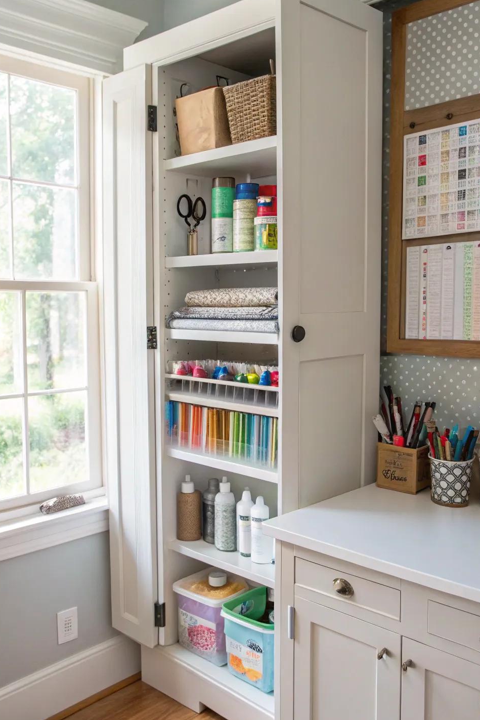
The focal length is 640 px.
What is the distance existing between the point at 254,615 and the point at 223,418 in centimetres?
69

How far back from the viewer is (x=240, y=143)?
6.02ft

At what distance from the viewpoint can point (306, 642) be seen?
5.09ft

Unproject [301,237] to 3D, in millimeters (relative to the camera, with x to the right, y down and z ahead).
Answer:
(165, -328, 1702)

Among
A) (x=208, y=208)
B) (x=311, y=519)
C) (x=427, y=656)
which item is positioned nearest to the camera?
(x=427, y=656)

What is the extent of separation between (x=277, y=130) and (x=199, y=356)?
2.98 feet

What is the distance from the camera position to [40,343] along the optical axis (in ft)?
7.48

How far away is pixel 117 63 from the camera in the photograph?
234 centimetres

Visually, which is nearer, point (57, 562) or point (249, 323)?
point (249, 323)

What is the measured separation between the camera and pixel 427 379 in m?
1.90

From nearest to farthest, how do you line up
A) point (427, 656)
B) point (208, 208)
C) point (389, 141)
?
point (427, 656)
point (389, 141)
point (208, 208)

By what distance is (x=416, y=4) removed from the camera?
1814mm

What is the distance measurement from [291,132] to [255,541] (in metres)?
1.19

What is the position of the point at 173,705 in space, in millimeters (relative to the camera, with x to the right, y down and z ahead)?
(-231, 1195, 2221)

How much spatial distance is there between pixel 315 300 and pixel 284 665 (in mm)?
951

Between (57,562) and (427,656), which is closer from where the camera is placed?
(427,656)

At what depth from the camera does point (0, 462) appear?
219 cm

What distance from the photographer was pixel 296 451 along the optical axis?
1.73m

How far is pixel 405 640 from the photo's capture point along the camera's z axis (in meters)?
1.35

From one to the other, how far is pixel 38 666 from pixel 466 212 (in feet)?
6.63

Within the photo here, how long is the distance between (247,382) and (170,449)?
44cm

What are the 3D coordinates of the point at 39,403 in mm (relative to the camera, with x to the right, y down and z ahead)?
(-719, 154, 2287)
